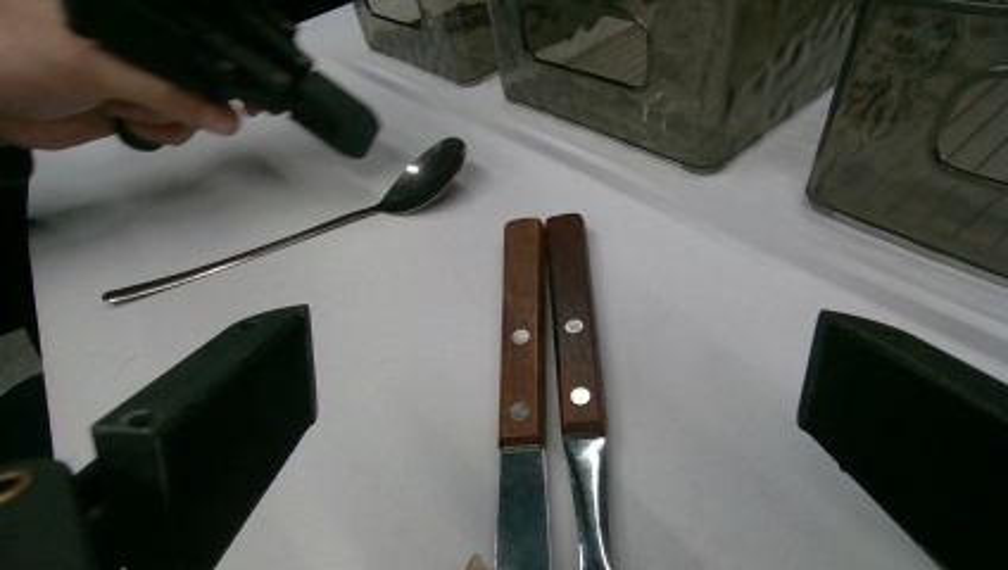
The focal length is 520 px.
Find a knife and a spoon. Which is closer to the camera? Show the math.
Knife: pixel (576, 338), depth ≈ 16.6 cm
Spoon: pixel (421, 184), depth ≈ 24.2 cm
Depths: 16.6 < 24.2
Closer to the camera: knife
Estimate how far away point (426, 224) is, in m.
0.241
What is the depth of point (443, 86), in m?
0.349
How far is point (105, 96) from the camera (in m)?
0.231
